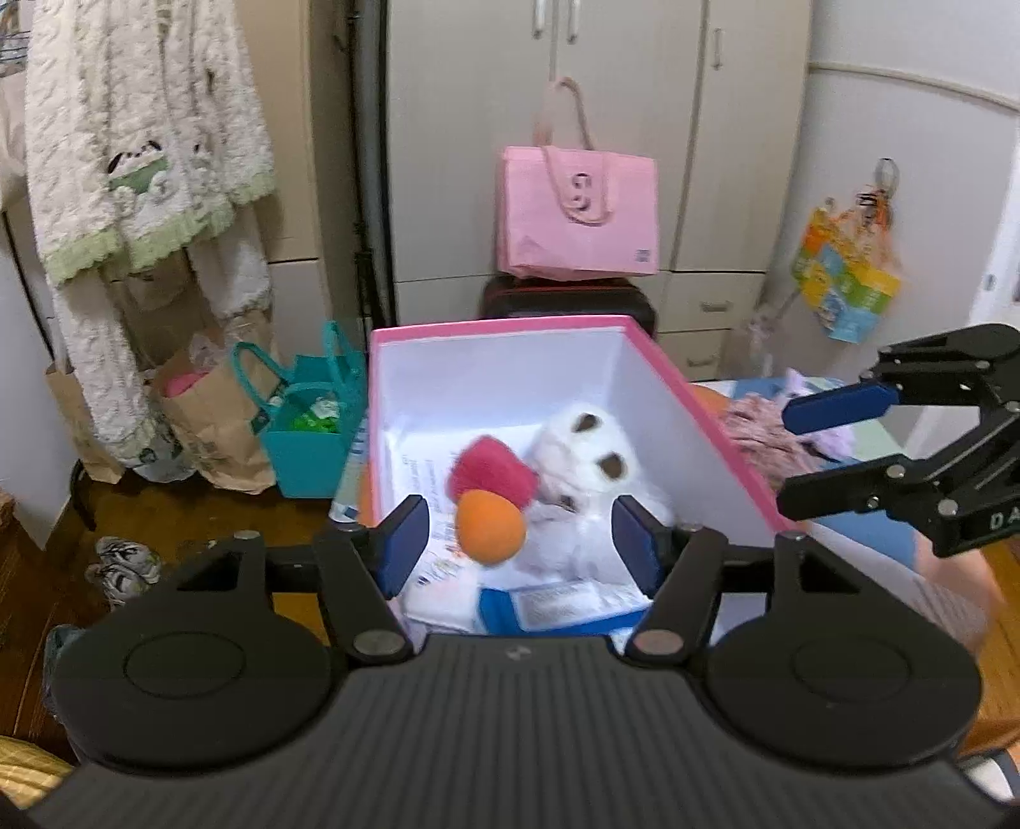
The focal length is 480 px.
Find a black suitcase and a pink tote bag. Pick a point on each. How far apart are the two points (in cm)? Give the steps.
Black suitcase: pixel (508, 298), depth ≈ 94.3 cm
Pink tote bag: pixel (579, 214), depth ≈ 89.9 cm
Difference in the image plane ≈ 21.8 cm
Depth difference = 94.3 − 89.9 = 4.4 cm
Straight-line distance = √(difference in the image plane² + depth difference²) = √(21.8² + 4.4²) = 22.2 cm
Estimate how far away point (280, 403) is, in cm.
93.2
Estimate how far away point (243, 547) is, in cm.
8.3
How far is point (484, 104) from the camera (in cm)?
83.1
